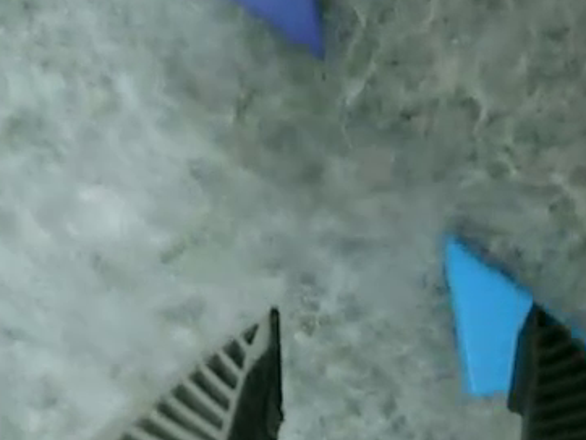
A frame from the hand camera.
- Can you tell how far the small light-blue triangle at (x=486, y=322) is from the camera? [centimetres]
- 14.5 centimetres
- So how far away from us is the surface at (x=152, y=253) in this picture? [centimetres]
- 15.8 centimetres
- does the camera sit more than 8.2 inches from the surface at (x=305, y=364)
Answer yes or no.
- No
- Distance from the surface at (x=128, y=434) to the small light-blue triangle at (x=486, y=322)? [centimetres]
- 7.7 centimetres
